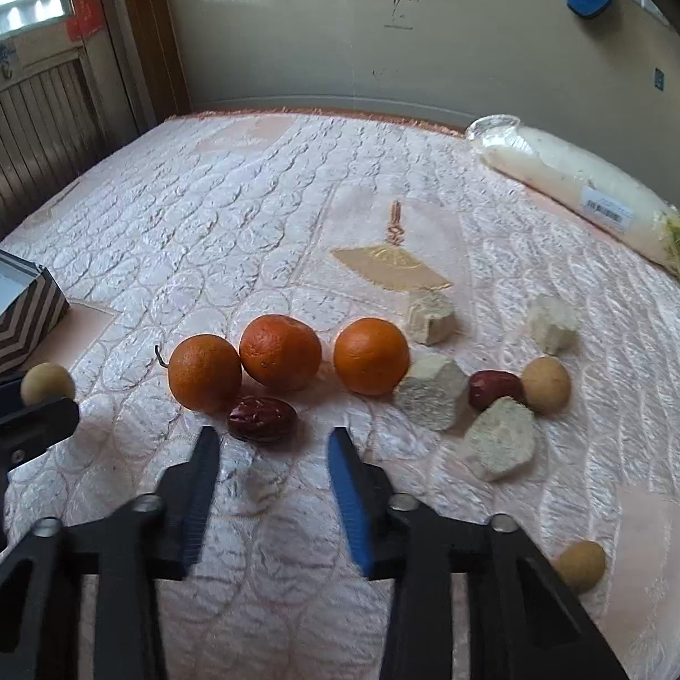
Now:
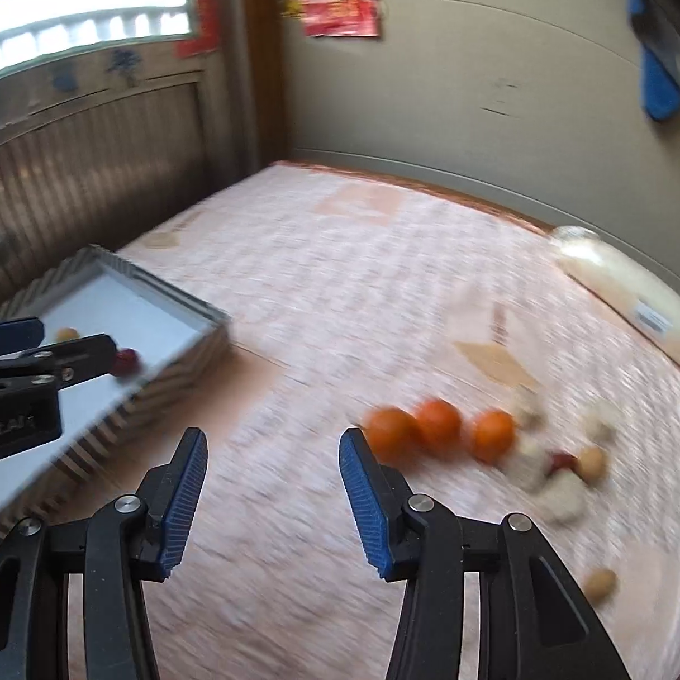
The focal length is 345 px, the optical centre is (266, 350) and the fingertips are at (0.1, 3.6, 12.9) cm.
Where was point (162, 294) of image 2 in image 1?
[13, 268]
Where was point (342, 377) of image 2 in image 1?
[173, 313]
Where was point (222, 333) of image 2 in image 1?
[53, 291]
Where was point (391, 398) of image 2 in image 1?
[226, 326]
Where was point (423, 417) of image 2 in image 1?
[248, 343]
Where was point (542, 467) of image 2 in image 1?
[465, 398]
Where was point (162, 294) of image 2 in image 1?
[13, 267]
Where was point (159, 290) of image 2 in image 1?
[10, 264]
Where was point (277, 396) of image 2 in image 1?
[99, 347]
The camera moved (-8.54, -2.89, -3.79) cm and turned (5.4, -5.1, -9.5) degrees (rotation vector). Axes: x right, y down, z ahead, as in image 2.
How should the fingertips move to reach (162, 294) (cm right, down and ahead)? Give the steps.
In image 1: (13, 268)
Lens distortion: too large to triangulate
Depth by eye ≈ 28.3 cm
Right of the camera ≈ -8.9 cm
Down from the camera ≈ -4.8 cm
Offset = (right, down, depth) - fingertips = (-8.9, -4.8, 28.3) - (0.1, 3.6, 12.9) = (-9.0, -8.4, 15.4) cm
If I closed now, would that point be between the fingertips? no
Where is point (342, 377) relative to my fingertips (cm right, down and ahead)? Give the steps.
In image 1: (173, 313)
Lens distortion: small
Corrected for the turn = (173, 313) rotated by (-5.4, 5.1, 9.5) degrees = (210, 334)
Shift in x = 210 - 342 = -132 px
Pixels from centre = 210 - 266 = -56 px
Depth = (focal length · move right - pixels from centre · move ahead) / shift = (345 · (-8.54) - (-56) · (-3.79)) / (-132) = (-2946.3 - 212.24) / (-132) = -3158.54 / (-132) = 23.9 cm
Right of the camera = (x - centre x) · depth / focal length = (342 - 266) · 23.9 / 345 = 5.3 cm
Down from the camera = (y - centre y) · depth / focal length = (377 - 350) · 23.9 / 345 = 1.9 cm
Offset = (right, down, depth) - fingertips = (5.3, 1.9, 23.9) - (0.1, 3.6, 12.9) = (5.2, -1.7, 11.0) cm
If I closed now, would that point be between the fingertips? no
